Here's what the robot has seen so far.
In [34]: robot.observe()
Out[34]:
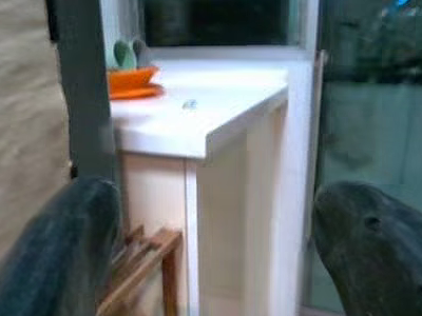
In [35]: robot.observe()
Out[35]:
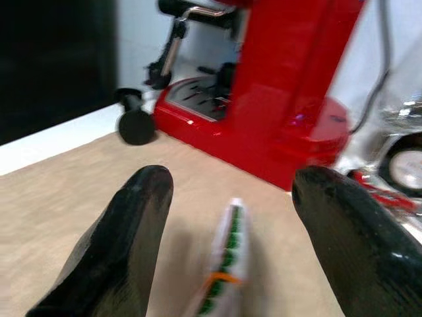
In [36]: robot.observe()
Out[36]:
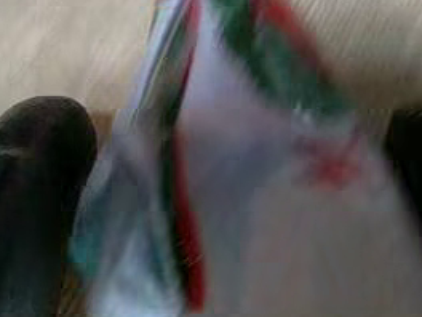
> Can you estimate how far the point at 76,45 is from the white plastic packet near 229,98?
5 centimetres
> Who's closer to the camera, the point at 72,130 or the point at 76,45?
the point at 72,130
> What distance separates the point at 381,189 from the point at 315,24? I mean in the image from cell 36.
5 centimetres
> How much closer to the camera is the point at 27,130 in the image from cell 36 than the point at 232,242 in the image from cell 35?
15 centimetres
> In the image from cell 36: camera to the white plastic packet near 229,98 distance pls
9 centimetres
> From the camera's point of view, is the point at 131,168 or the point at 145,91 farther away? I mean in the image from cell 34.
the point at 145,91
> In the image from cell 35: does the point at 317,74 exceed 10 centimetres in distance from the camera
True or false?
true
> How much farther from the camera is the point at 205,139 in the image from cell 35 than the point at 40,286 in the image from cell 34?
29 centimetres
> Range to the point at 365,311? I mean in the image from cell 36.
7 centimetres
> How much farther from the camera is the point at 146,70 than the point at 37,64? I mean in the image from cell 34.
53 centimetres
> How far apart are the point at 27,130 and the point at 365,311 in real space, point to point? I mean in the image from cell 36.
5 centimetres
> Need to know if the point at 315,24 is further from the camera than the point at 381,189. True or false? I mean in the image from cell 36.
true
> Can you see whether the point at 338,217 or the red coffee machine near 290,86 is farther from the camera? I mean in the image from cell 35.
the red coffee machine near 290,86
